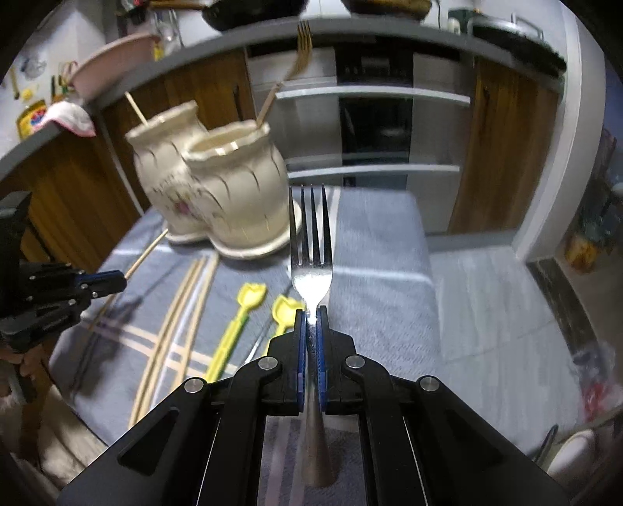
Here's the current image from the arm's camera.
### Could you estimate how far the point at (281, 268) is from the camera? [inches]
Approx. 9.0 inches.

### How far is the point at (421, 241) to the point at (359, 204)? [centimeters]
Approx. 8.8 centimeters.

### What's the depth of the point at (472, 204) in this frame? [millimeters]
Approx. 696 millimeters.

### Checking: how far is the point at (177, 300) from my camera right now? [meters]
Approx. 0.209 meters.

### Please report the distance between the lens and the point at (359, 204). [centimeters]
Approx. 28.1 centimeters.

